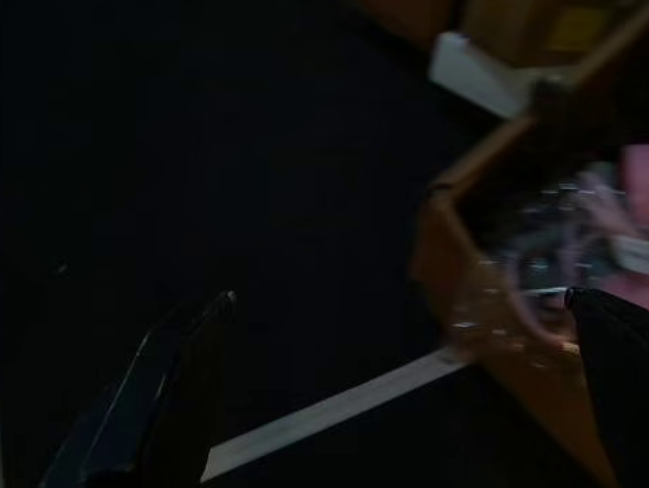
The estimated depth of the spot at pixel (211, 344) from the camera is 9.2 centimeters.
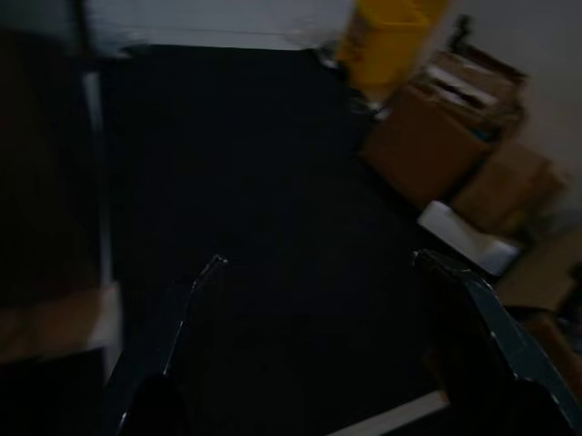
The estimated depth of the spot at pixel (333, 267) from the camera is 87.0 centimeters.
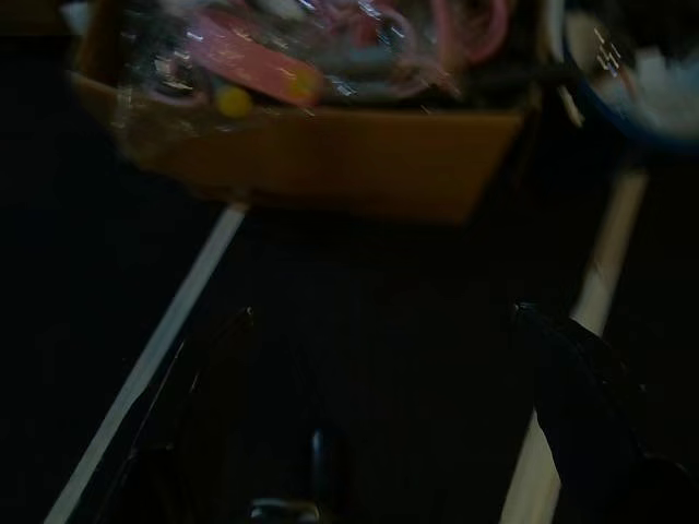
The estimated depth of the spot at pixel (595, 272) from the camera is 65.9 centimeters.
